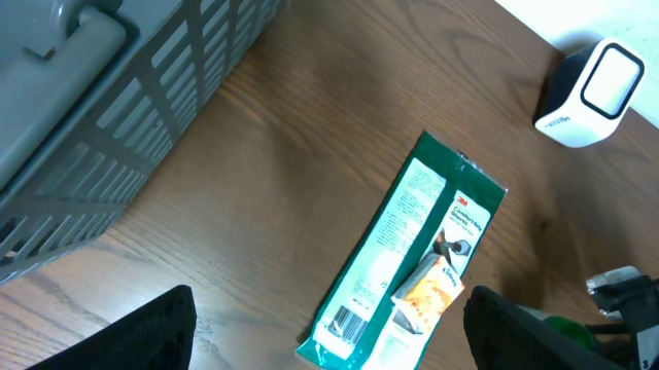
If the hand sits mid-frame, which side of it, left or right, has less room to spare because of the package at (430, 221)?
Right.
Scanning sideways across the image, starting from which edge, left or right, would the package turn up later?
Left.
